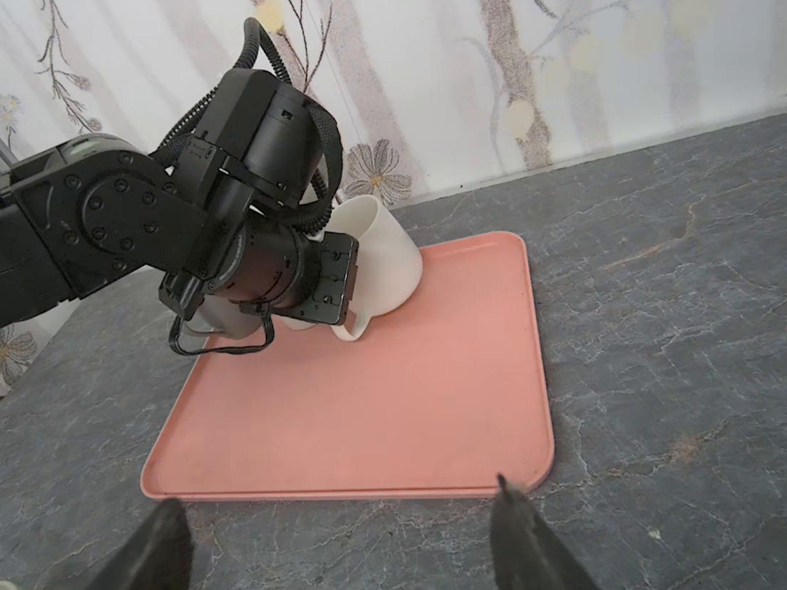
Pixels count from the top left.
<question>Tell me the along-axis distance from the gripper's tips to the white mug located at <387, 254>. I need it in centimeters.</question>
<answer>35.6 centimetres</answer>
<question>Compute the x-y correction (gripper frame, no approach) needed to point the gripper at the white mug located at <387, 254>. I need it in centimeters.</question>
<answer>right: 5.4 centimetres and down: 12.9 centimetres</answer>
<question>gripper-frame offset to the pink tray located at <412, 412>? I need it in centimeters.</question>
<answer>right: 6.7 centimetres, down: 21.3 centimetres and forward: 24.5 centimetres</answer>
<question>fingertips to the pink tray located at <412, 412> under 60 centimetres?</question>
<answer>yes</answer>
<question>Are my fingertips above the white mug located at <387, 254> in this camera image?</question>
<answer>no</answer>
